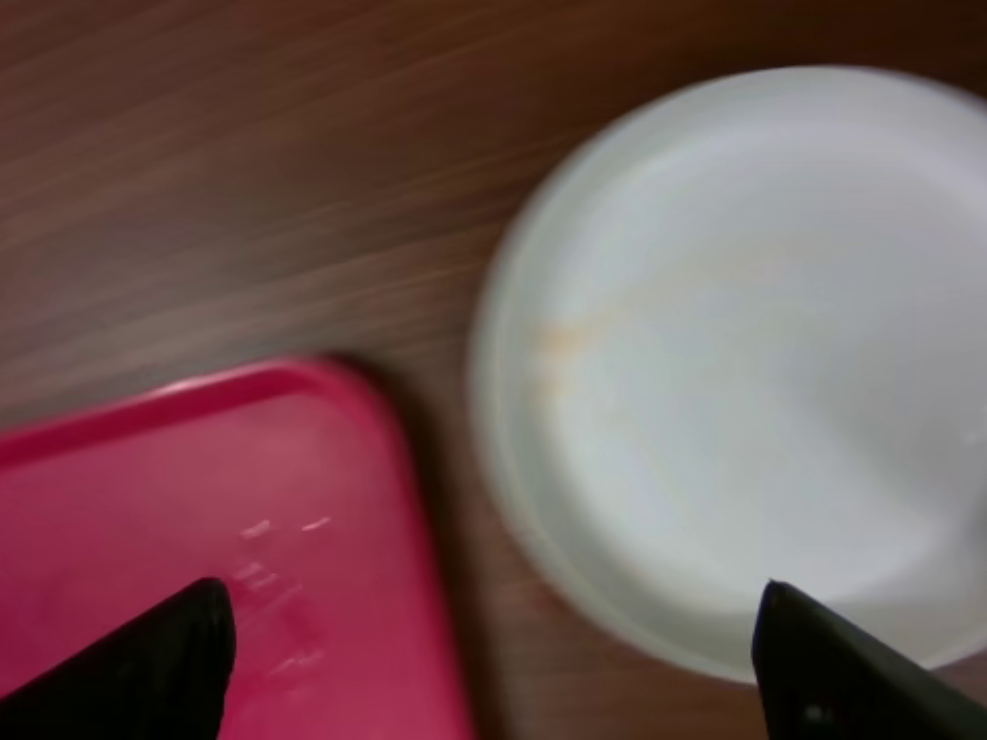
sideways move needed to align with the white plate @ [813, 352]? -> Right 10.5 centimeters.
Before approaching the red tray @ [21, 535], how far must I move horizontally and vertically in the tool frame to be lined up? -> Left 22.7 centimeters, down 13.3 centimeters.
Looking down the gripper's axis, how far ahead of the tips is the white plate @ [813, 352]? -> 13.2 centimeters.
